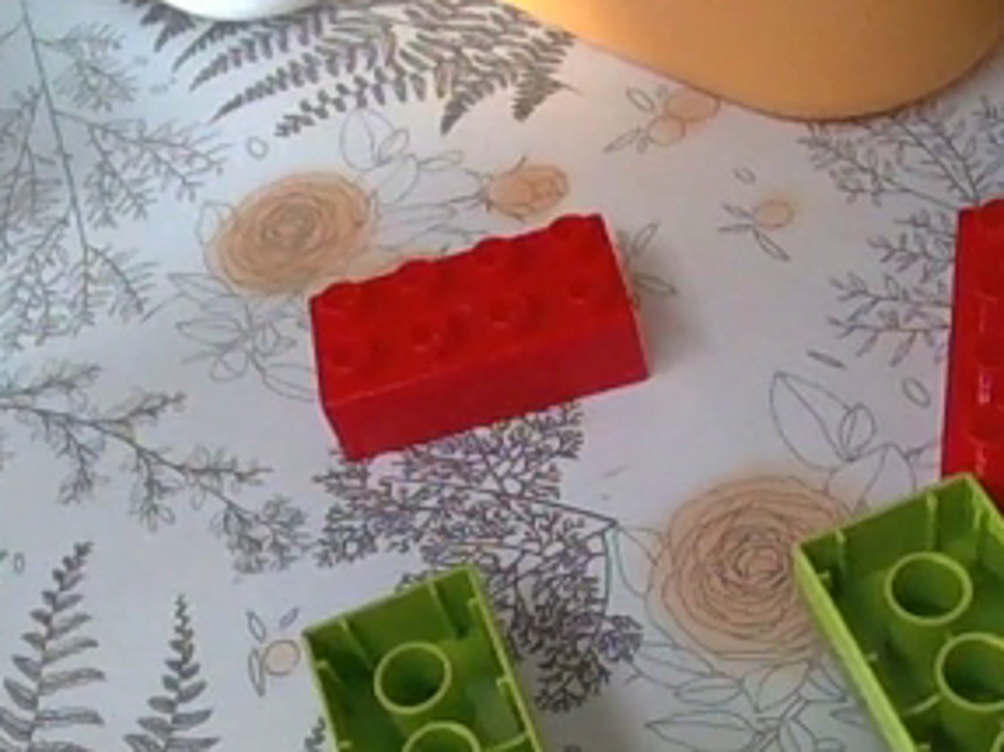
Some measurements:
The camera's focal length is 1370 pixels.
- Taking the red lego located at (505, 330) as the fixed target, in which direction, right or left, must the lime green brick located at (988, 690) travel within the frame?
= left
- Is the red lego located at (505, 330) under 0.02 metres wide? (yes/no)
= no
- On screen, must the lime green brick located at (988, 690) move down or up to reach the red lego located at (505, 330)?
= up
